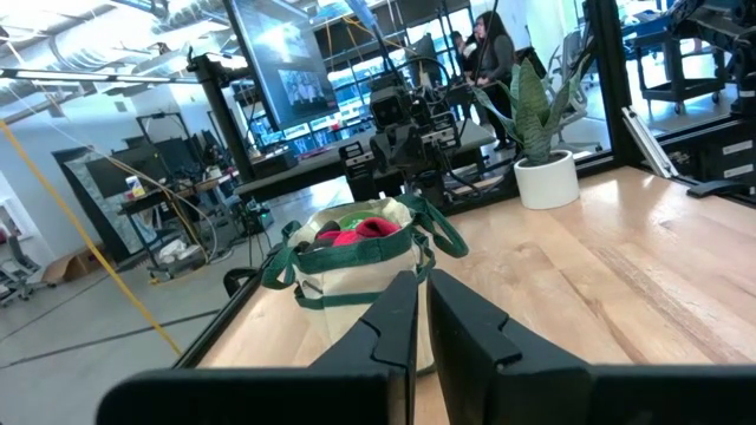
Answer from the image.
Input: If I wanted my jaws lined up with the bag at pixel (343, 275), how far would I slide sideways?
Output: 4.2cm left
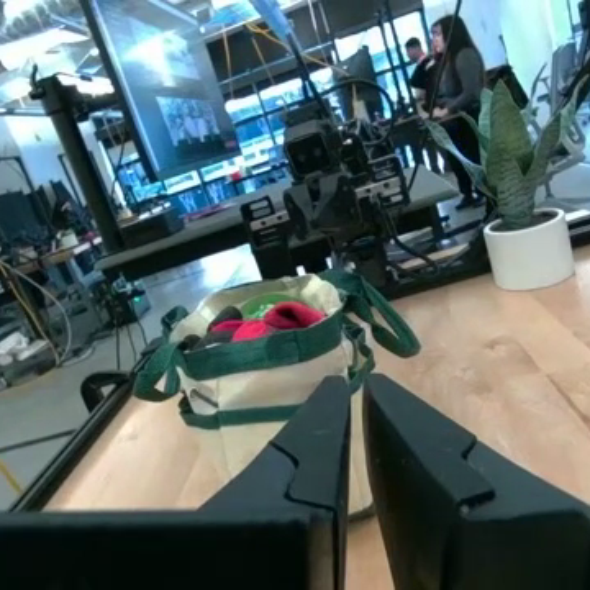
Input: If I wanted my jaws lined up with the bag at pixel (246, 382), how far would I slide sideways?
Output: 4.2cm left
